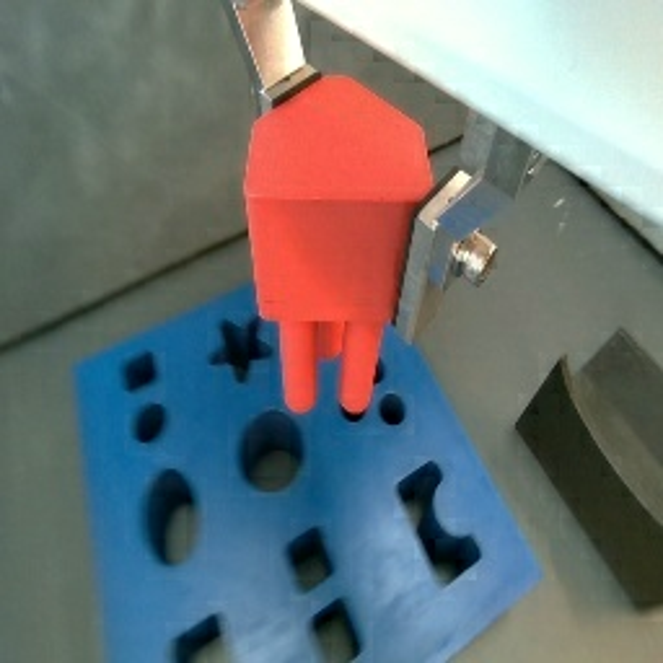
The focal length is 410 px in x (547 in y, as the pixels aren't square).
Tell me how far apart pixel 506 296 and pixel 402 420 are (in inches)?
6.96

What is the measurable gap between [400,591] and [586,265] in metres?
0.330

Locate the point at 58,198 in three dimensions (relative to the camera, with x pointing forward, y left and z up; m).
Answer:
(0.344, 0.227, 0.088)

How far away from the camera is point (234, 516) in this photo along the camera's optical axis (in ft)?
0.787

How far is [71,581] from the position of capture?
0.268 meters

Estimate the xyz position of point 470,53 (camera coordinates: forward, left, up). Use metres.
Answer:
(0.072, -0.026, 0.038)

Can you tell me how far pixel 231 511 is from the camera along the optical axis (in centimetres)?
24.1

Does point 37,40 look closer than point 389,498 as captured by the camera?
No

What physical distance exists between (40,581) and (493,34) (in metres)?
0.336

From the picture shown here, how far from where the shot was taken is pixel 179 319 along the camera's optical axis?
0.997 feet

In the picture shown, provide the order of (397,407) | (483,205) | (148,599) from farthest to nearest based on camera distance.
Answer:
(397,407)
(148,599)
(483,205)

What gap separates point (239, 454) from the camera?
0.855ft

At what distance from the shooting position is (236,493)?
24.6cm

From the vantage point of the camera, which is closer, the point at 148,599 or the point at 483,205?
the point at 483,205

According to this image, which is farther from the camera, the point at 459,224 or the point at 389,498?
the point at 389,498

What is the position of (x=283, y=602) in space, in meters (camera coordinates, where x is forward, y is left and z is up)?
(0.220, 0.022, -0.110)

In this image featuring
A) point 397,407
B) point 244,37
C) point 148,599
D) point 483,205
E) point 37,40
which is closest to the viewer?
point 483,205

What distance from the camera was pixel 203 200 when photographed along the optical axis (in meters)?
0.388

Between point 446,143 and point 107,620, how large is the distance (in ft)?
1.586

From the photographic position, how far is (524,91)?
2.68 inches

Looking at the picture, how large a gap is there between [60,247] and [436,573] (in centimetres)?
36.0

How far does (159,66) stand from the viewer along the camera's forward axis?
360mm

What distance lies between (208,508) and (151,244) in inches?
8.47
